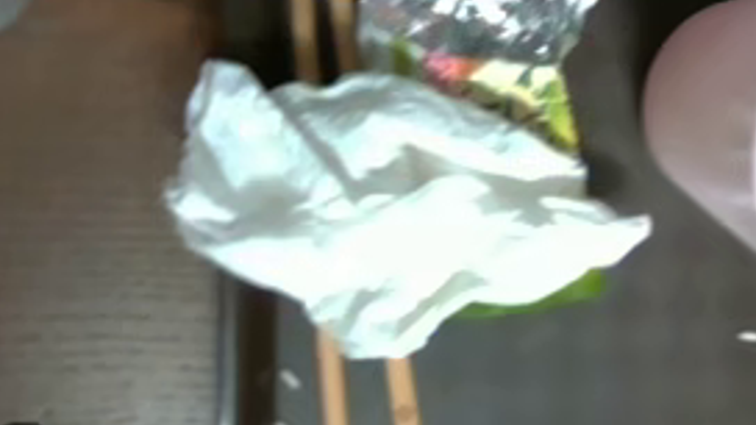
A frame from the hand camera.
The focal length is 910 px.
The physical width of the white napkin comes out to 6 centimetres.
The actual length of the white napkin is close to 10 centimetres.
